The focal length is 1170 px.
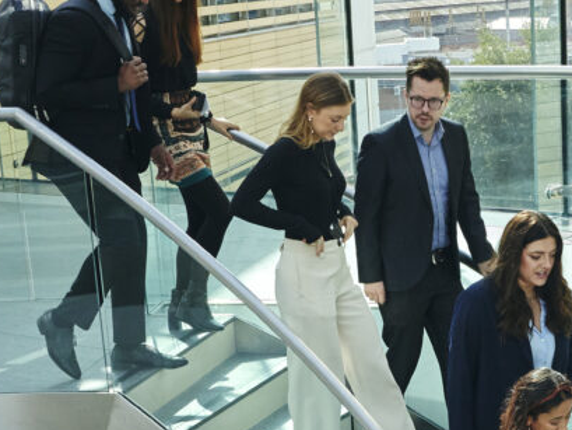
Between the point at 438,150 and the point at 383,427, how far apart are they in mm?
1144

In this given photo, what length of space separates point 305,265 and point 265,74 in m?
2.18

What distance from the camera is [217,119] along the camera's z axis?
5.29 metres

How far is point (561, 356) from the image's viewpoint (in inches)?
159

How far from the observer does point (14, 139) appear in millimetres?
4539

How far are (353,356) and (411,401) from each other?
0.59m

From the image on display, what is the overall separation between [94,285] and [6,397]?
2.21 ft

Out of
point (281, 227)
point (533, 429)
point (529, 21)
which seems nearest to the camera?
point (533, 429)

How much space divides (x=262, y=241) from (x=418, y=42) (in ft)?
12.4

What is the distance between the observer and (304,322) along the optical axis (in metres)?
4.49

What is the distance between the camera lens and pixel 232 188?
6160 mm

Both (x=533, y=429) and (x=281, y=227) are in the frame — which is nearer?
(x=533, y=429)

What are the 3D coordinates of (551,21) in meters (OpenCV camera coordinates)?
(1.79, -1.30, 7.66)

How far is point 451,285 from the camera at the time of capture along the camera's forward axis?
4524mm

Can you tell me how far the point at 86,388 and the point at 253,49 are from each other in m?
4.73

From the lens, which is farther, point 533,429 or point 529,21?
point 529,21

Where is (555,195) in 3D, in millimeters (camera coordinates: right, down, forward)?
(1349, -97, 5678)

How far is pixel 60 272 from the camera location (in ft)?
15.5

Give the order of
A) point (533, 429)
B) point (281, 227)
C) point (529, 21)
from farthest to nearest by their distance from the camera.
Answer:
point (529, 21) → point (281, 227) → point (533, 429)

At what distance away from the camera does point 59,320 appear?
482 cm

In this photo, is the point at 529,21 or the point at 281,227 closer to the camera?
the point at 281,227

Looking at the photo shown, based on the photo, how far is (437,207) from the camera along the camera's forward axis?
4.40 meters

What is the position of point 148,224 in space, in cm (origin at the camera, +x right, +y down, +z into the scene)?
(-51, 4, 459)
